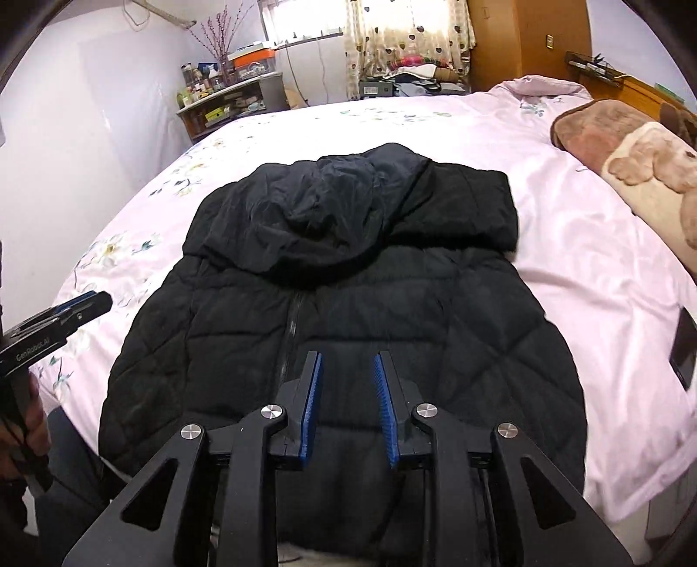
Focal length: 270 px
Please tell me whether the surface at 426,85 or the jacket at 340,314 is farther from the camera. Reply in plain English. It's the surface at 426,85.
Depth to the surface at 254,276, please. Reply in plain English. It's roughly 31.1 centimeters from the lens.
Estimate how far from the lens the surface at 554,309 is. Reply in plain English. Close to 24.2 centimeters.
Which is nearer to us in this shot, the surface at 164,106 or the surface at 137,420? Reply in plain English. The surface at 137,420 is in front.
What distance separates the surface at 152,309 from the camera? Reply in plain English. 29.0 centimeters from the camera.
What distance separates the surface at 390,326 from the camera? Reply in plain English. I'd estimate 23.4 centimeters.
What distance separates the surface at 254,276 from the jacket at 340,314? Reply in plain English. Close to 12.8 centimeters.
